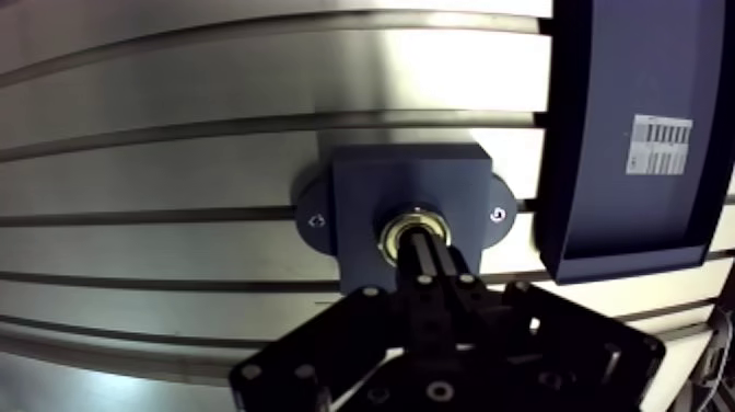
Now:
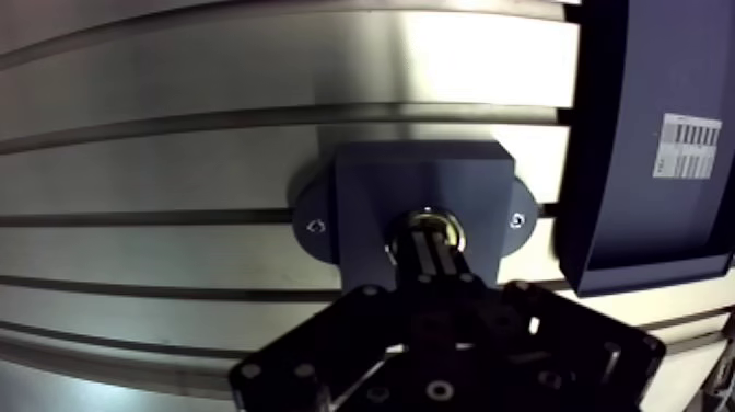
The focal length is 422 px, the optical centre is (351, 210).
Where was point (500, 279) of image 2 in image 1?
[483, 271]
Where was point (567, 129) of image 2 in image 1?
[542, 131]
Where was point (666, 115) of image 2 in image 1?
[637, 116]
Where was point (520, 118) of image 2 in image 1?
[498, 122]
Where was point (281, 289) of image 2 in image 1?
[285, 281]
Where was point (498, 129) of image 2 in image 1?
[478, 132]
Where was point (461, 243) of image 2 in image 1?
[447, 238]
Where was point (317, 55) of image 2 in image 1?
[316, 69]
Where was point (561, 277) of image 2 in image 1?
[542, 268]
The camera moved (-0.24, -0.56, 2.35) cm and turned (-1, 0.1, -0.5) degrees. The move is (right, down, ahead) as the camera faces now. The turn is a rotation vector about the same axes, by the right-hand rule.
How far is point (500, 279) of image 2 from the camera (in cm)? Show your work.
Match in image 1: (483, 271)
Lens distortion: too large to triangulate
Estimated depth ≈ 22.1 cm
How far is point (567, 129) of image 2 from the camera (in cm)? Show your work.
Match in image 1: (542, 131)
Lens distortion: too large to triangulate
Estimated depth ≈ 18.1 cm
